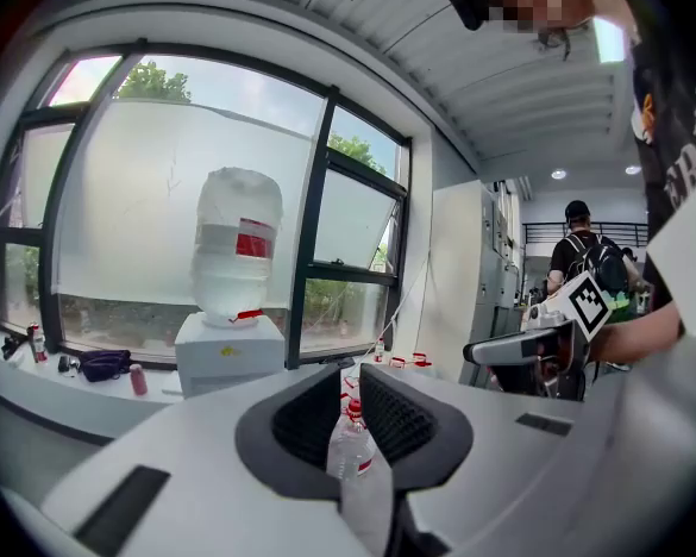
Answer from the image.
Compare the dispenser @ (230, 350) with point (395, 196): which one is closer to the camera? the dispenser @ (230, 350)
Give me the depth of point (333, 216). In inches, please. approx. 49.8 inches
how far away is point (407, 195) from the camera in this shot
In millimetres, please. approx. 1599 millimetres
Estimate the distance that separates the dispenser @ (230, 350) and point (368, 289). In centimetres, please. approx. 127.6 centimetres
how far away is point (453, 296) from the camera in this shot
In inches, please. approx. 47.1 inches
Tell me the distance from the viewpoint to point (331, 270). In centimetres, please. approx. 126.1 centimetres
